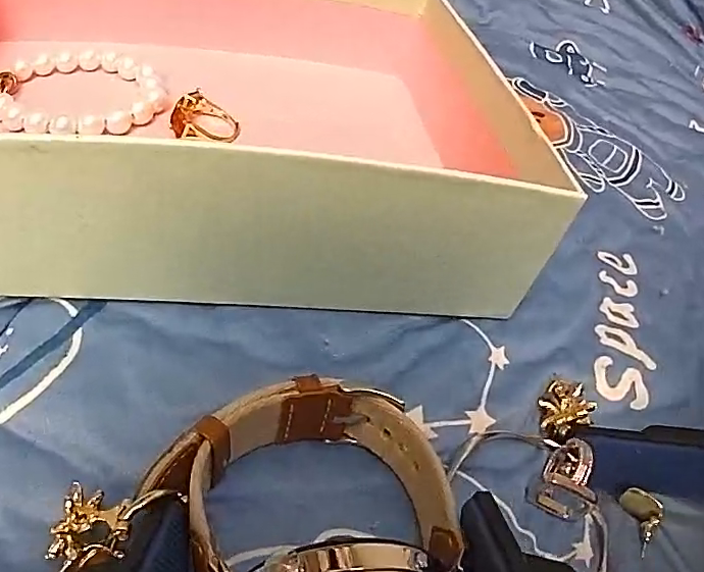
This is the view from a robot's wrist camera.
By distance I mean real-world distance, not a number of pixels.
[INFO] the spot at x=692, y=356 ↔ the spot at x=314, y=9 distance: 203 millimeters.
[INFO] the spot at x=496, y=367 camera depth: 170 millimeters.
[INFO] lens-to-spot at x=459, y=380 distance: 163 millimeters.
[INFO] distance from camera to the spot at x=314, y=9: 249 millimeters.
